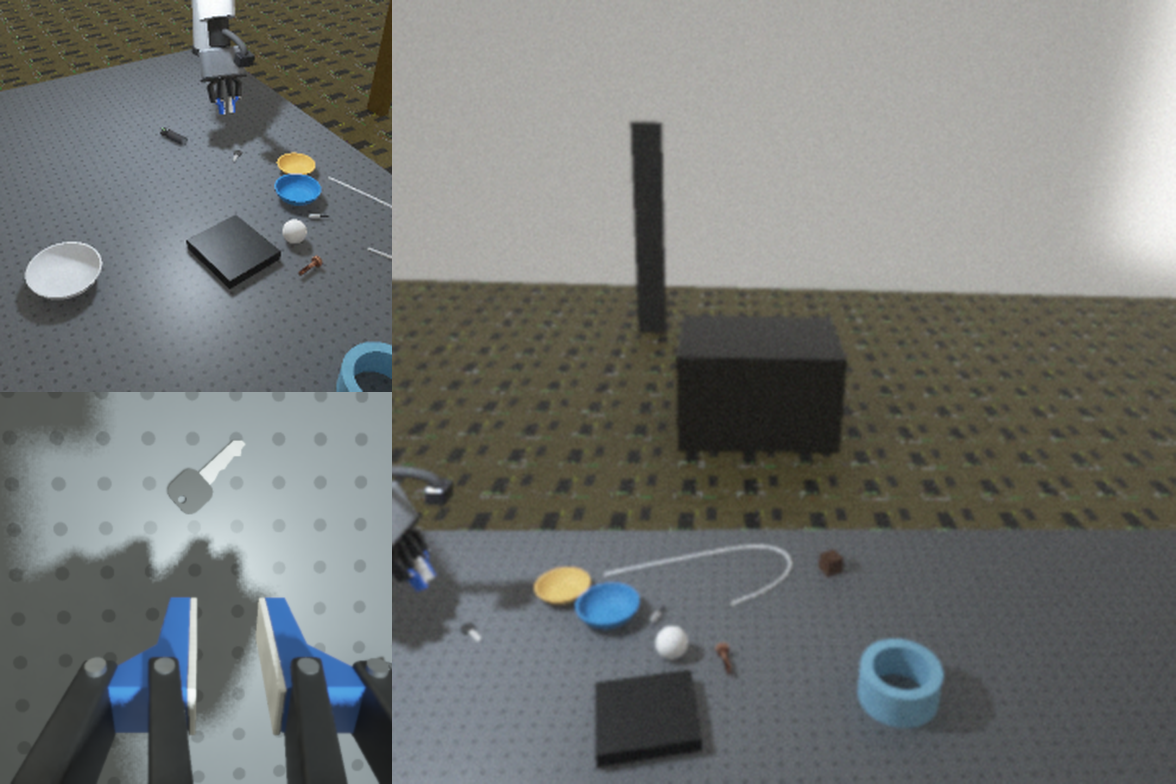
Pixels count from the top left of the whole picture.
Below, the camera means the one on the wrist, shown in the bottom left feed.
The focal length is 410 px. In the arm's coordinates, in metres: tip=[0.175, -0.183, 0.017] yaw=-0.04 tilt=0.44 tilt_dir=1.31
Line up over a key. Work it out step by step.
Key: at (201, 480)
Where the gripper would land: (198, 581)
Error right in the picture ≈ 0.000 m
Error up in the picture ≈ 0.049 m
Picture right, in the arm's axes = (cos(yaw), sin(yaw)) = (cos(-0.04), sin(-0.04)) = (0.999, -0.040)
Picture up, in the arm's axes = (-sin(yaw), cos(yaw)) = (0.040, 0.999)
Move = error right × picture right + error up × picture up = 0.000 × (0.999, -0.040) + 0.049 × (0.040, 0.999) = (0.002, 0.049) m
Goal = tip + move = (0.175, -0.183) + (0.002, 0.049) = (0.177, -0.134) m
Distance to move = √(0.002² + 0.049²) = 0.049 m
Lined up to begin with (within 0.02 m)? 0.049 ≥ 0.02, so no
